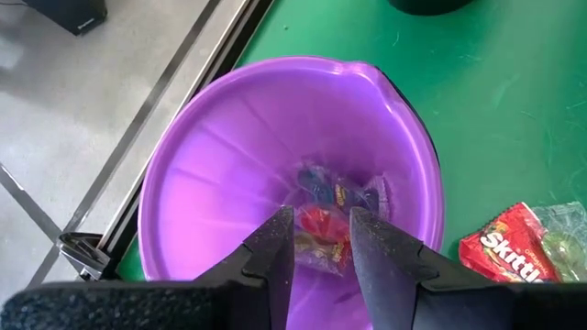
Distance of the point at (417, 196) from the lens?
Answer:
0.139 metres.
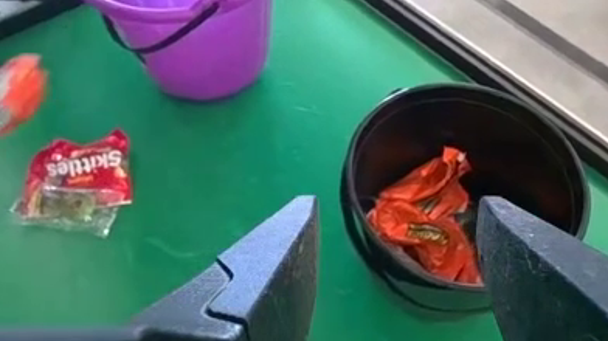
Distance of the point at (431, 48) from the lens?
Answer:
0.513 metres.
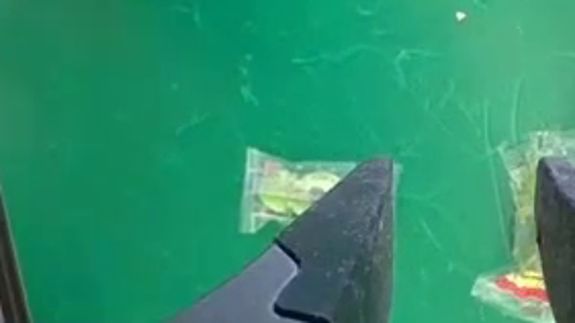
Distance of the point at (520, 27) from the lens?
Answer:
0.255 metres.
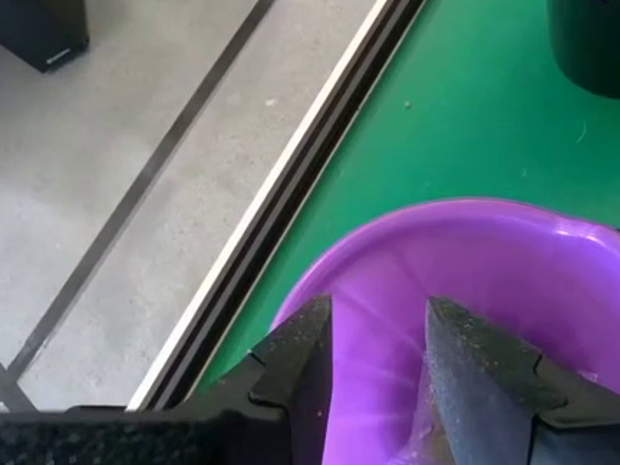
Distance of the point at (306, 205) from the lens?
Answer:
0.373 metres.
